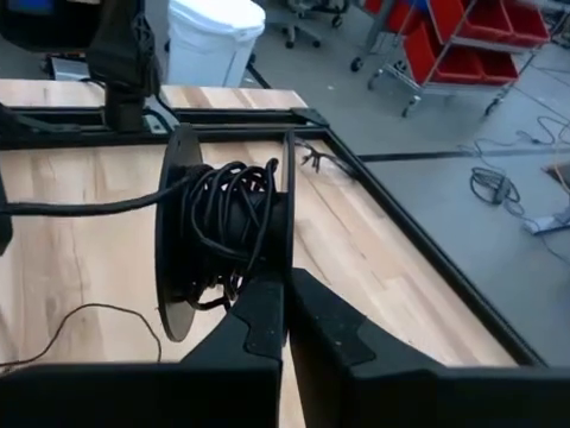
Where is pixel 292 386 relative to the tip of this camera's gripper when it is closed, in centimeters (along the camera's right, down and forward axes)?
(0.7, 14.7, 25.9)

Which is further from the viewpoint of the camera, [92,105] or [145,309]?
[92,105]

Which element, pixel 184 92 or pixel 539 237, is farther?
pixel 539 237

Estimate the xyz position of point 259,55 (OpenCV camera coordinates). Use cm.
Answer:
(-21.1, -126.6, 305.3)

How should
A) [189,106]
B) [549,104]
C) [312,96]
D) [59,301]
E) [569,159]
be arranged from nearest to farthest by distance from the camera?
[59,301] → [189,106] → [312,96] → [569,159] → [549,104]

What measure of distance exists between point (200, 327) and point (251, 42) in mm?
1612

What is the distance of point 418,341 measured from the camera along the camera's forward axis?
461 mm

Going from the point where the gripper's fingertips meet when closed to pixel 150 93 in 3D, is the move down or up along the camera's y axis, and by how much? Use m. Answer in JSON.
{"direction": "up", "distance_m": 0.187}

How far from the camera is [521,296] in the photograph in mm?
1934

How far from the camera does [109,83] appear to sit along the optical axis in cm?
48.8

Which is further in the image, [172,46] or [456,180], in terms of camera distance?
[456,180]

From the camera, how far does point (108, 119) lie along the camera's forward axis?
1.709 ft

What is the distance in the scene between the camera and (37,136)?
471 millimetres

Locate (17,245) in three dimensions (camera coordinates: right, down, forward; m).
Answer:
(-0.280, 0.033, 0.374)

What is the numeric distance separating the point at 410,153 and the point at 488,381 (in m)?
2.737

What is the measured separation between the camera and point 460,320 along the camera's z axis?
1.668 ft

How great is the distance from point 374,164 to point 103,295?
216.7cm

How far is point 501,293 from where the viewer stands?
1.897m

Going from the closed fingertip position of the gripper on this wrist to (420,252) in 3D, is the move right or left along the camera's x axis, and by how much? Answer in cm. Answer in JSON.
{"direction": "right", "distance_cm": 19.8}

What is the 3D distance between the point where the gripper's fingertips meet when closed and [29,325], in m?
0.325

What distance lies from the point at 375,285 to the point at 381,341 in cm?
45.5

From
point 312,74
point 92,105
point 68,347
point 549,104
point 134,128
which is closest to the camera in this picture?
point 68,347

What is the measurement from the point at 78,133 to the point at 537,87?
553.2 cm

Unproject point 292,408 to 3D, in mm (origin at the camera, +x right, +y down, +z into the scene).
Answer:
(6, 179, 353)

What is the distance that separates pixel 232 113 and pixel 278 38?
3147 mm

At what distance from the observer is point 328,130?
2.408 ft

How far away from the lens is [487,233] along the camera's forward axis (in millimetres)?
2229
